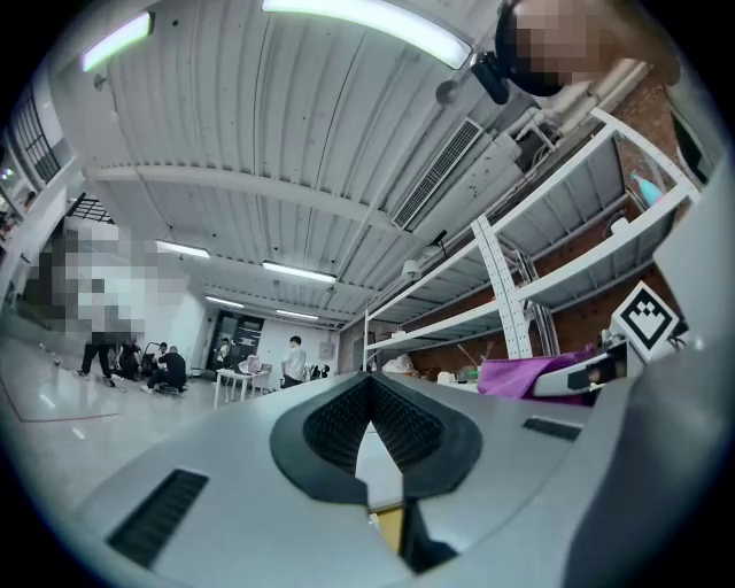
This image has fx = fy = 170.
Q1. How far away from the viewer does the surface at (505, 304) sit (m)? Return JSON.
A1. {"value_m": 0.74}

Q2. Measure the surface at (501, 195) to the surface at (412, 366), straight line. I need it in m. Return JSON.
A2. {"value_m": 2.24}

Q3. Can you tell how far the surface at (246, 247) is from the camera (m)? Return JSON.
A3. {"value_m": 2.76}

Q4. Looking at this photo, what's the depth of the surface at (256, 187) (m)? Return JSON.
A4. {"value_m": 1.53}

Q5. Checking: how far is the surface at (294, 294) from my camera right now (m)? Return JSON.
A5. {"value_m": 4.62}

Q6. Depth-wise, which is further back, the surface at (412, 366) or the surface at (409, 335)? Return JSON.
A6. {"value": "surface at (412, 366)"}

Q7. Say how far the surface at (505, 304) is from the surface at (409, 335). I need it in m. Return JSON.
A7. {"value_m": 0.91}

